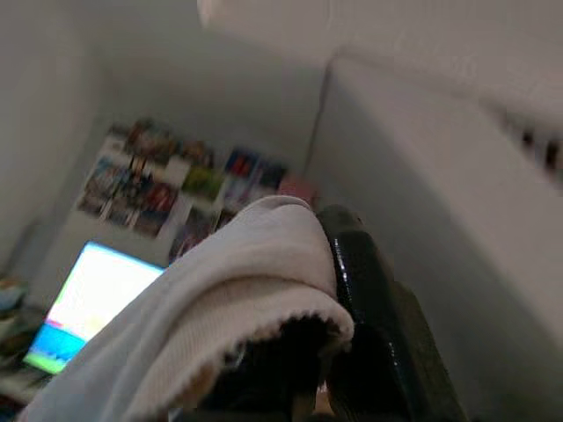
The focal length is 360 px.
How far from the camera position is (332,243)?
0.073 meters

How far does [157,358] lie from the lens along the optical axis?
0.238 feet

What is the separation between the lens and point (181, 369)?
0.066 meters

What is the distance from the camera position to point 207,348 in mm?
67

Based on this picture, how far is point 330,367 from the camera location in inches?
2.61

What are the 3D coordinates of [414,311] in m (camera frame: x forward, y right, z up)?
(0.063, 0.024, -0.018)

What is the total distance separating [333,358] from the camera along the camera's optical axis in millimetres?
65

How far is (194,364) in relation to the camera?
6.6cm

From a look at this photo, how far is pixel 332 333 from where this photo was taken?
0.063m

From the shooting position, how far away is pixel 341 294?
64 millimetres

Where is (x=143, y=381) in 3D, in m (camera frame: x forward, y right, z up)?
(0.070, -0.027, -0.034)

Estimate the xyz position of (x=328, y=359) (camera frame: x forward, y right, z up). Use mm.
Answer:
(65, 9, -28)
